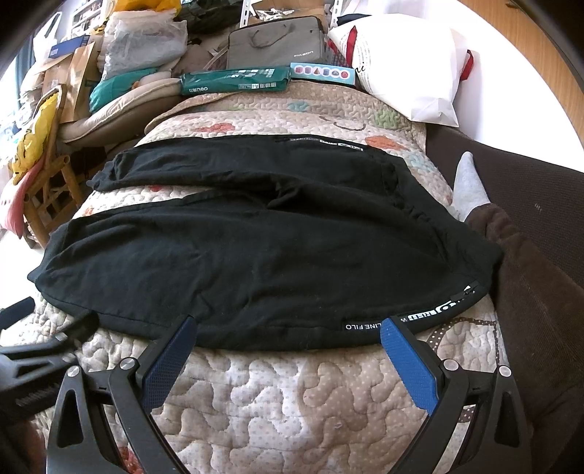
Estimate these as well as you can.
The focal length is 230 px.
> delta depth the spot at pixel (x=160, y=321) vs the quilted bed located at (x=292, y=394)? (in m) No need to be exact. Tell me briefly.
Depth difference is 0.02 m.
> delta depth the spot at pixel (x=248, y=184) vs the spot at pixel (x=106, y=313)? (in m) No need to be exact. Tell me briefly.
Depth difference is 0.10 m.
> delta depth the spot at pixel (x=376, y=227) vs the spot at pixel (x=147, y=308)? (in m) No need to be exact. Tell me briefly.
Depth difference is 0.08 m.
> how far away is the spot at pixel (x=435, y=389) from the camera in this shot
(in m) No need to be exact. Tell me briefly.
The depth is 0.05 m.
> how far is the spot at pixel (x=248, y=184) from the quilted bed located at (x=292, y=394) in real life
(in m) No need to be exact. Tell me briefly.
Close to 0.21 m.
